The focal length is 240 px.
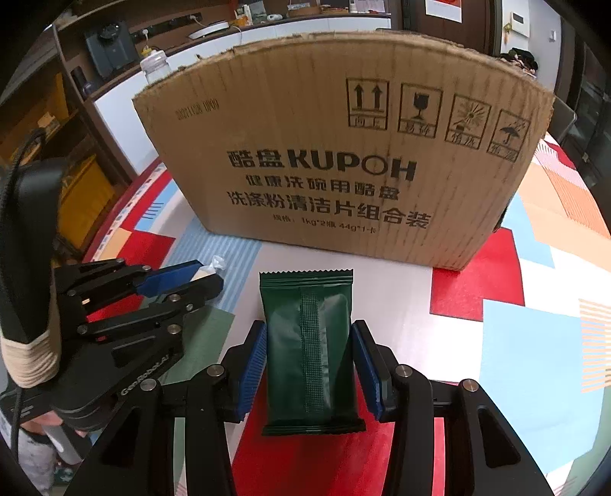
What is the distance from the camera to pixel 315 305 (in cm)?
12.1

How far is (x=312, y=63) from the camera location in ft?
0.216

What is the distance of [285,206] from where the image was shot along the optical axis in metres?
0.150

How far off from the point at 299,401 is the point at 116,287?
5.22 inches

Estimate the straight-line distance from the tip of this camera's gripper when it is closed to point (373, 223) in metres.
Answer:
0.073

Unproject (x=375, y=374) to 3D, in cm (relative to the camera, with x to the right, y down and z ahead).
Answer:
(2.4, 4.1, 7.7)

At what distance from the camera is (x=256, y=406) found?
0.441 ft

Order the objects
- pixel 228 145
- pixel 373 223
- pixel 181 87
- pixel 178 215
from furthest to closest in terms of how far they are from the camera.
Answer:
1. pixel 178 215
2. pixel 373 223
3. pixel 228 145
4. pixel 181 87

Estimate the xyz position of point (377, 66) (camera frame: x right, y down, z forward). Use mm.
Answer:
(25, -71, 60)

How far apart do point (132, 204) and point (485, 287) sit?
45.0 centimetres

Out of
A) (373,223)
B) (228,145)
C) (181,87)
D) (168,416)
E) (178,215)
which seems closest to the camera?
(168,416)

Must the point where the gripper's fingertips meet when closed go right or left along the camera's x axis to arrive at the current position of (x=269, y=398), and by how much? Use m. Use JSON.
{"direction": "left", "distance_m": 0.021}

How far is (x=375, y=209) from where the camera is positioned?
130mm

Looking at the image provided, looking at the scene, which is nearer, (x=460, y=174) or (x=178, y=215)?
(x=460, y=174)

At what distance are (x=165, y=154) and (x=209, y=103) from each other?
2.47 inches

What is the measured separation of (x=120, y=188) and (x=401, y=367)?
120.2 centimetres

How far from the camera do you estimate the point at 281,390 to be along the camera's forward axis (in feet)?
0.339

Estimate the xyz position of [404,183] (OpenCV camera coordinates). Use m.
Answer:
(0.048, -0.040, 0.106)

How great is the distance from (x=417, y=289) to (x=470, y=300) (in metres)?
0.046

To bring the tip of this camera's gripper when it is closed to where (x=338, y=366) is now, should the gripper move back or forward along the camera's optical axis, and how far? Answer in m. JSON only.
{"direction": "back", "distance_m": 0.022}

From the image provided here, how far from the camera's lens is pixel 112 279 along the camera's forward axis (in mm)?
112

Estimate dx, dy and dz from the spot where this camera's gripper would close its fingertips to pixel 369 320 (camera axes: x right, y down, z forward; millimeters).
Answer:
(41, 3, 26)

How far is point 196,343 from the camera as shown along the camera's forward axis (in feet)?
0.535

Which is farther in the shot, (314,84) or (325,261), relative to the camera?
(325,261)

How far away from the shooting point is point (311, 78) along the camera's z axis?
0.235ft

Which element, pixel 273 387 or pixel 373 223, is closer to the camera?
pixel 273 387

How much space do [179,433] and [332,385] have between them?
13.2 cm
